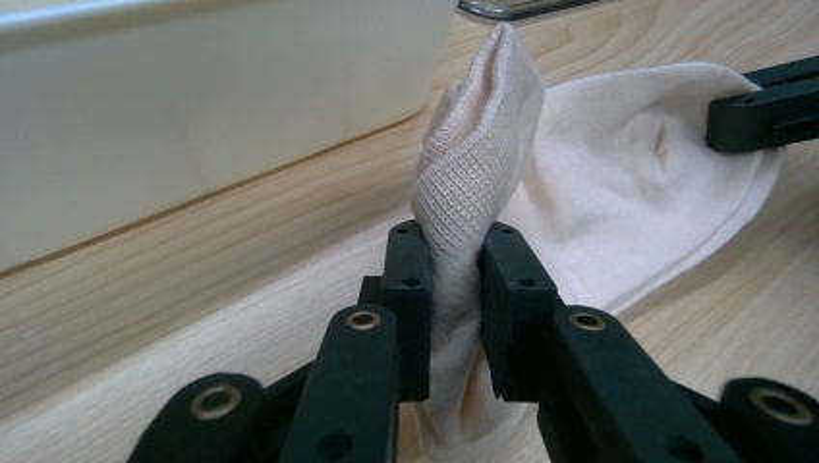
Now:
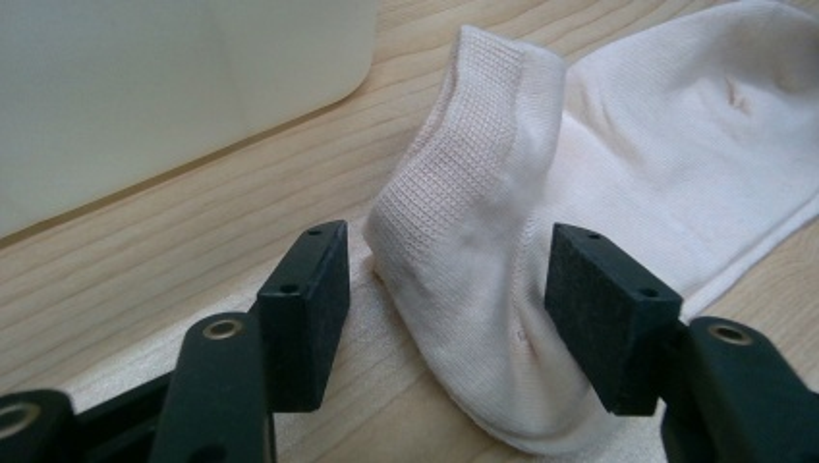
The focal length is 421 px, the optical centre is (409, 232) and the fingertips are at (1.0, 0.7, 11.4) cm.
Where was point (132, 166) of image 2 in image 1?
[273, 157]
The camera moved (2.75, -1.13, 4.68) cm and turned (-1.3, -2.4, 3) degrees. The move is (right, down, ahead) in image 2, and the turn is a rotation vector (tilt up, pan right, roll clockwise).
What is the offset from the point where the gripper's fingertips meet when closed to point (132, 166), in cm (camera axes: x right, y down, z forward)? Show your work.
In image 1: (273, 157)
Lens distortion: small
With the camera's turn undone = (273, 157) rotated by (1.3, 2.4, -3) degrees = (288, 155)
Parallax in x = 288 - 132 = 156 px
Pixels from centre = 288 - 409 = -121 px
Depth = (focal length * move right - pixels from centre * move ahead) / parallax = (421 * 2.75 - (-121) * 4.68) / 156 = (1157.75 - (-566.28)) / 156 = 1724.03 / 156 = 11.1 cm
Right of the camera = (x - centre x) * depth / focal length = (132 - 409) * 11.1 / 421 = -7.3 cm
Down from the camera = (y - centre y) * depth / focal length = (166 - 232) * 11.1 / 421 = -1.7 cm
From the fingertips = (right, down, depth) - fingertips = (-7.3, -1.7, 11.1) - (1.0, 0.7, 11.4) = (-8.3, -2.4, -0.3) cm
Between the fingers? no
